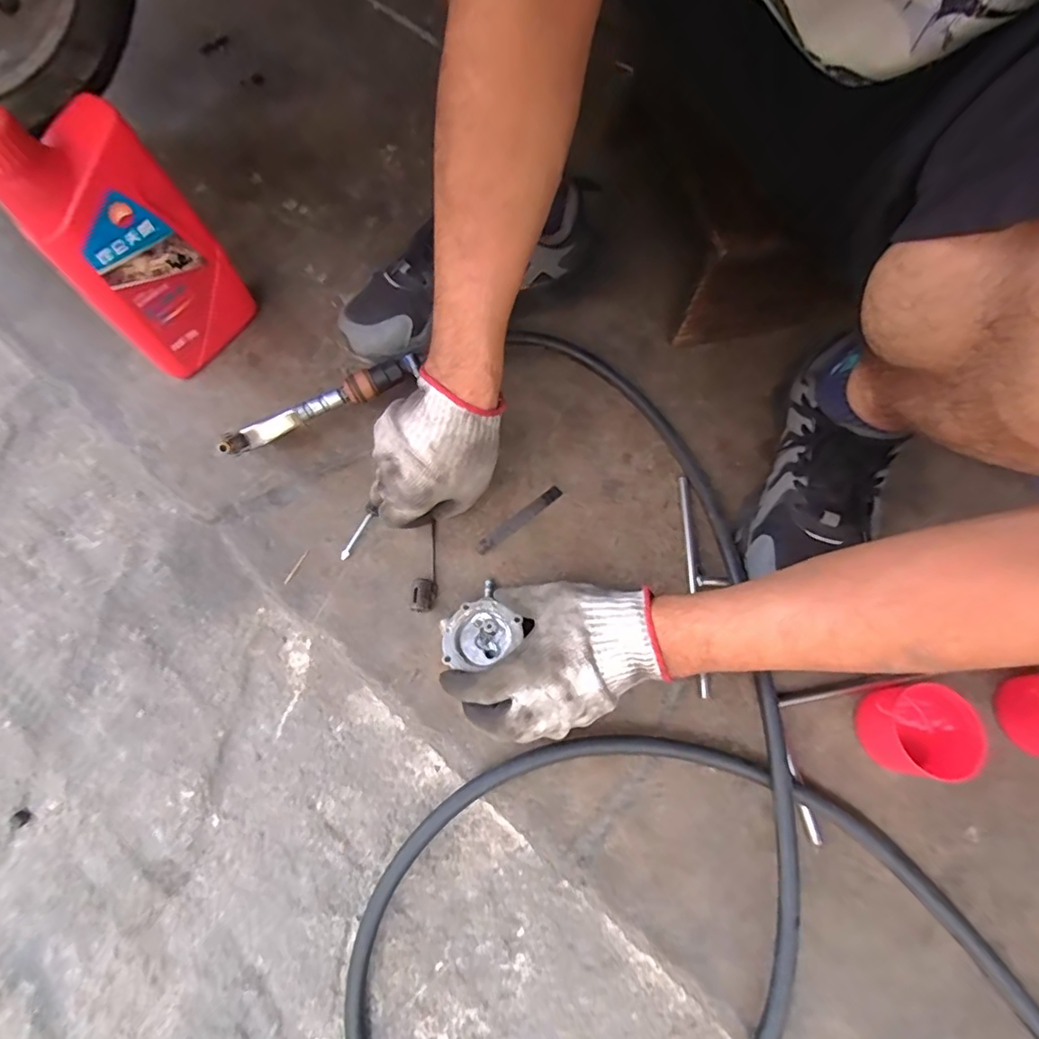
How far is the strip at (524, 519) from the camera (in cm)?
48.4
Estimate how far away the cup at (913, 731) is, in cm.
41.5
